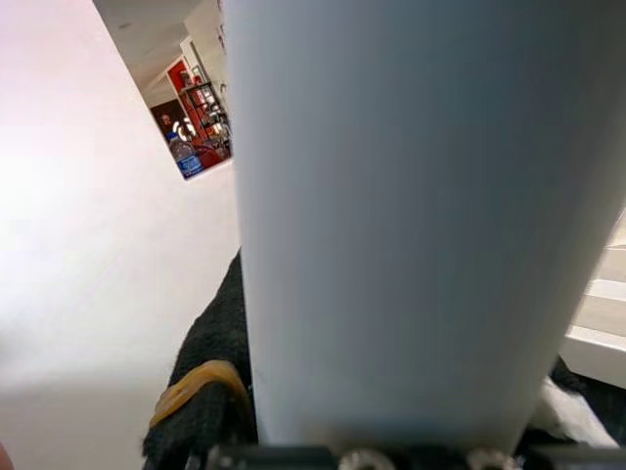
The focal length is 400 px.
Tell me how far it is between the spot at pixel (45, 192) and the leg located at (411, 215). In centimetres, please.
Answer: Close to 88 cm.
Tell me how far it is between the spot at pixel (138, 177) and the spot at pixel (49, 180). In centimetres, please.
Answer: Close to 16 cm.
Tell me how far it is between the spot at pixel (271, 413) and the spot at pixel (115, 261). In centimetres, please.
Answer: Close to 88 cm.
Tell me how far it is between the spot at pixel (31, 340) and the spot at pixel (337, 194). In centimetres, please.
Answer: Close to 93 cm.
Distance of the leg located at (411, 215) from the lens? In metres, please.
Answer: 0.05 m.
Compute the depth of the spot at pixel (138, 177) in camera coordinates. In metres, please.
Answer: Maybe 0.84 m.
